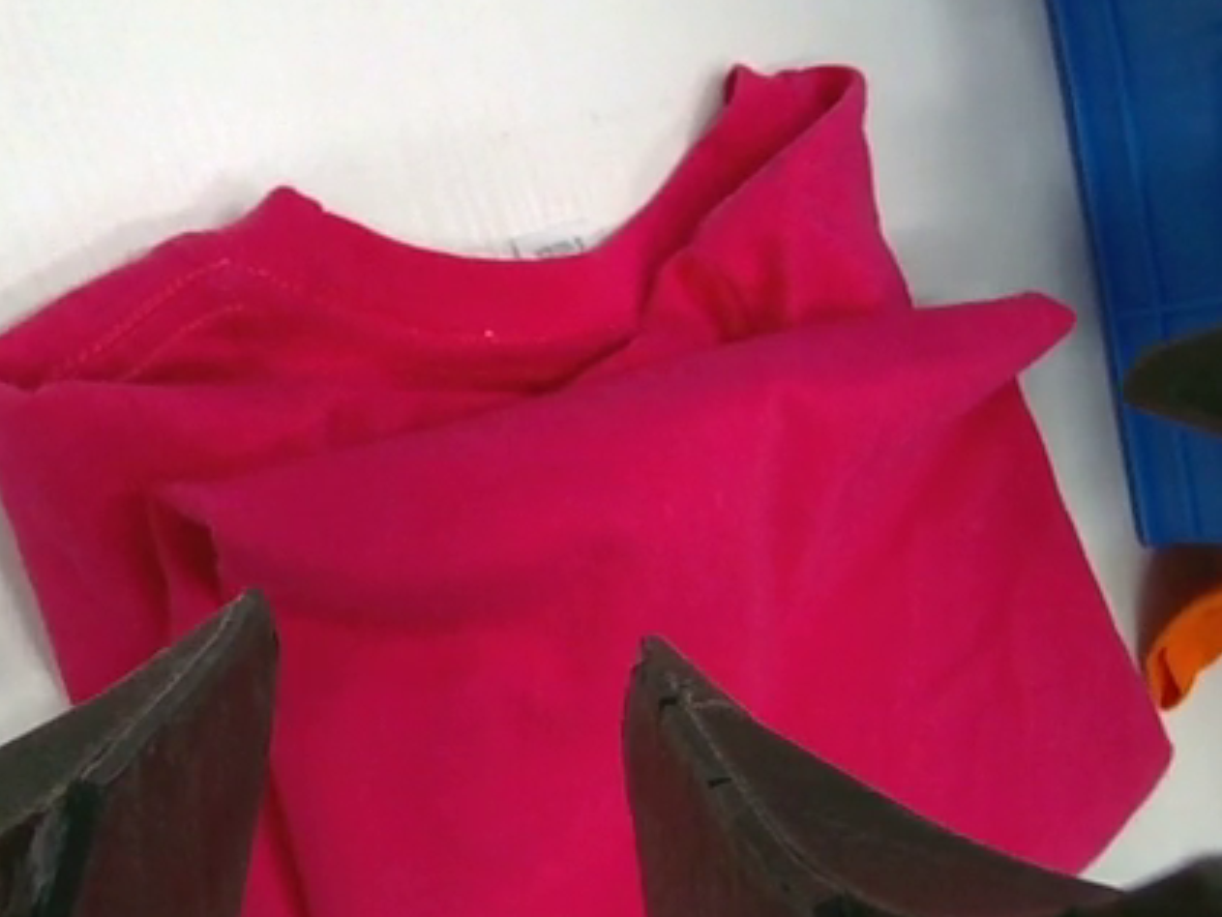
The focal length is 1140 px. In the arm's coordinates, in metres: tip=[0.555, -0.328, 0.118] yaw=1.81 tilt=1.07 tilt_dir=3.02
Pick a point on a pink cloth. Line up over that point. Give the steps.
Pink cloth: at (706, 480)
Going straight down, the gripper lands at: (206, 649)
Offset right in the image ≈ 0.091 m
Offset up in the image ≈ 0.034 m
Image right, in the arm's axes = (cos(yaw), sin(yaw)) = (cos(1.81), sin(1.81)) = (-0.237, 0.972)
Image up, in the arm's axes = (-sin(yaw), cos(yaw)) = (-0.972, -0.237)
Move = offset right × image right + offset up × image up = 0.091 × (-0.237, 0.972) + 0.034 × (-0.972, -0.237) = (-0.055, 0.080) m
Goal = tip + move = (0.555, -0.328) + (-0.055, 0.080) = (0.500, -0.248) m
Length of the move = √((-0.055)² + 0.080²) = 0.097 m
Lined up to begin with (within 0.02 m)? 0.097 ≥ 0.02, so no
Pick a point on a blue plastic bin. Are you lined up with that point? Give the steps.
Blue plastic bin: at (1200, 161)
Going straight down, the gripper lands at: (206, 649)
Offset right in the image ≈ 0.309 m
Offset up in the image ≈ 0.152 m
Image right, in the arm's axes = (cos(yaw), sin(yaw)) = (cos(1.81), sin(1.81)) = (-0.237, 0.972)
Image up, in the arm's axes = (-sin(yaw), cos(yaw)) = (-0.972, -0.237)
Move = offset right × image right + offset up × image up = 0.309 × (-0.237, 0.972) + 0.152 × (-0.972, -0.237) = (-0.221, 0.264) m
Goal = tip + move = (0.555, -0.328) + (-0.221, 0.264) = (0.334, -0.064) m
Length of the move = √((-0.221)² + 0.264²) = 0.344 m
Lined up (within 0.02 m)? 0.344 ≥ 0.02, so no
